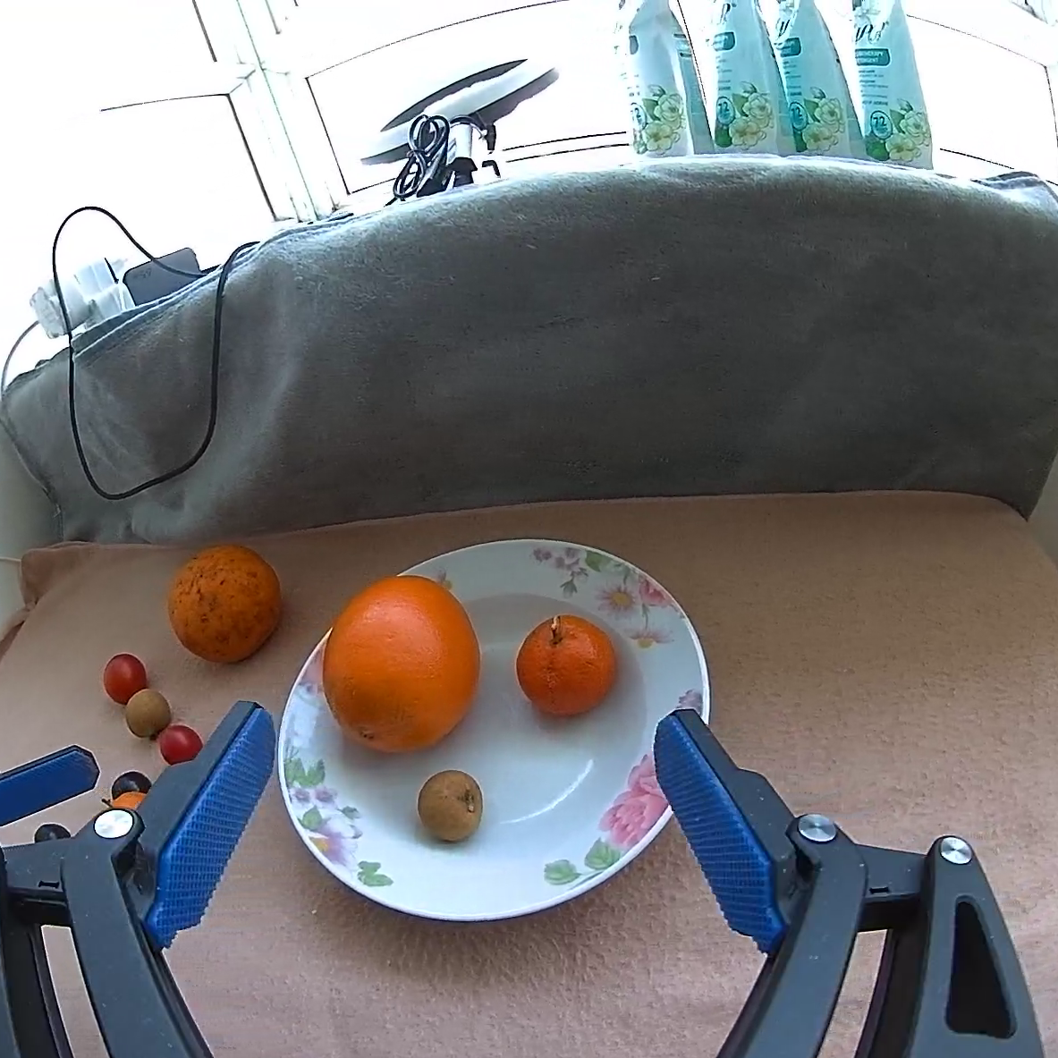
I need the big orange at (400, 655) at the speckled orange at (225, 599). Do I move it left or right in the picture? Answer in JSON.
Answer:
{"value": "left"}
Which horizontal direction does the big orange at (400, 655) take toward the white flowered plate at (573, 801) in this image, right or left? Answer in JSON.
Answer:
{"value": "right"}
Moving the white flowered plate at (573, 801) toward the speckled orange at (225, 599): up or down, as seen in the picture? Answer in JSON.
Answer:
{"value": "up"}
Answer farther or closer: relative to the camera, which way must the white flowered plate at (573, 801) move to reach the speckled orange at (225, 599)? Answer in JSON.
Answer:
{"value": "farther"}
